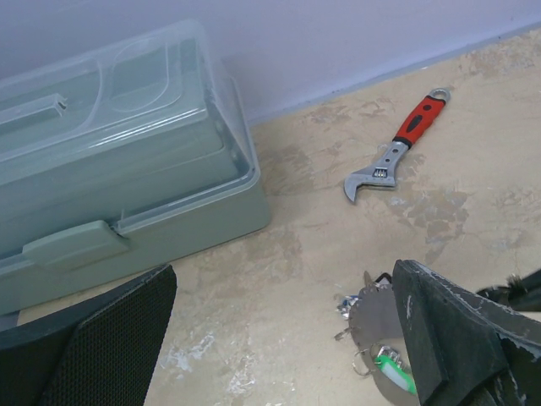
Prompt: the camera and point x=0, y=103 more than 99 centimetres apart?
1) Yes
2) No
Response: 2) No

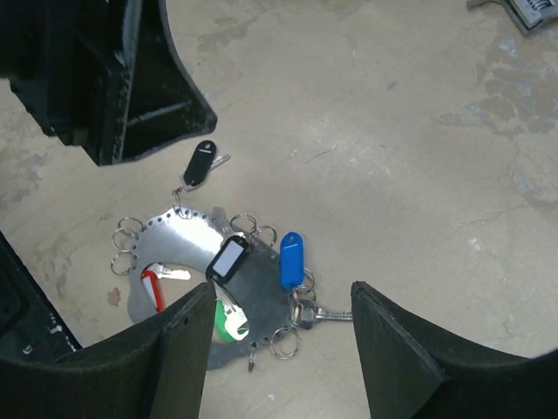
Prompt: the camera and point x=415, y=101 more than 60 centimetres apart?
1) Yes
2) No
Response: 2) No

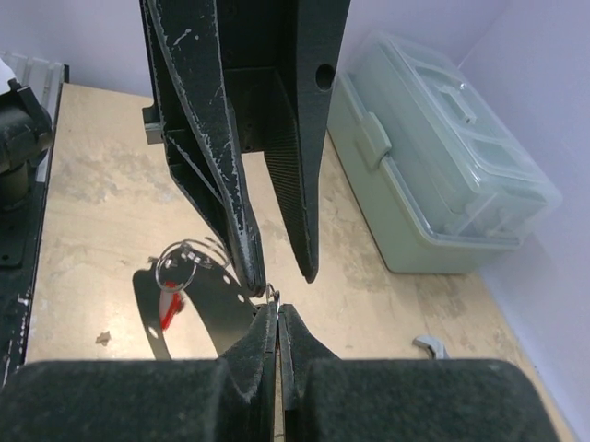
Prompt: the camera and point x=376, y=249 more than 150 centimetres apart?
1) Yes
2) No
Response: 2) No

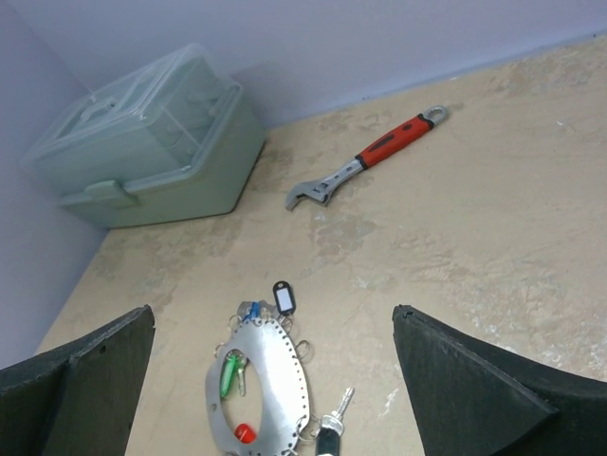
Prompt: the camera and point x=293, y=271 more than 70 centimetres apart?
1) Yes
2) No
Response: 2) No

